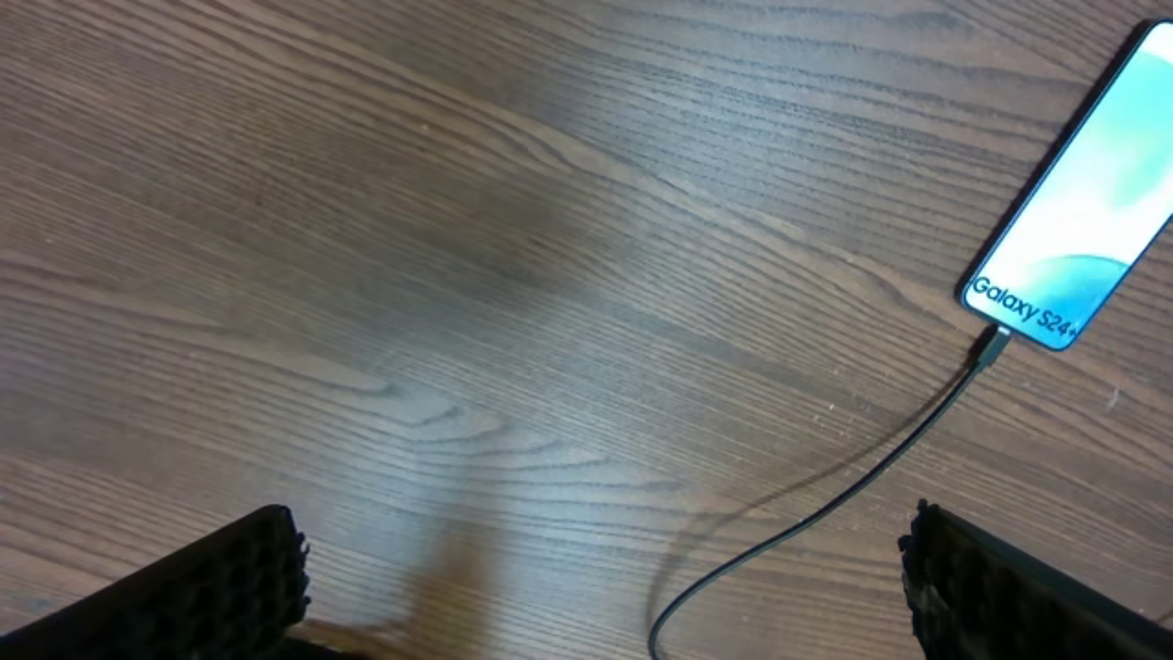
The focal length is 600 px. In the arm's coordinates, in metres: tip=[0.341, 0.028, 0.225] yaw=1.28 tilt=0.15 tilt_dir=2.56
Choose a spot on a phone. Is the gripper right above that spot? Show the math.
Phone: pixel (1085, 220)
Spot straight below the gripper: (567, 259)
Error right in the picture ≈ 0.272 m
Error up in the picture ≈ 0.024 m
Picture right, in the arm's axes = (cos(yaw), sin(yaw)) = (cos(1.28), sin(1.28)) = (0.287, 0.958)
Picture up, in the arm's axes = (-sin(yaw), cos(yaw)) = (-0.958, 0.287)
Move = error right · picture right + error up · picture up = 0.272 · (0.287, 0.958) + 0.024 · (-0.958, 0.287) = (0.055, 0.267) m
Target = tip + move = (0.341, 0.028) + (0.055, 0.267) = (0.396, 0.295) m
Length of the move = √(0.055² + 0.267²) = 0.273 m
Lined up (within 0.02 m)? 0.273 ≥ 0.02, so no
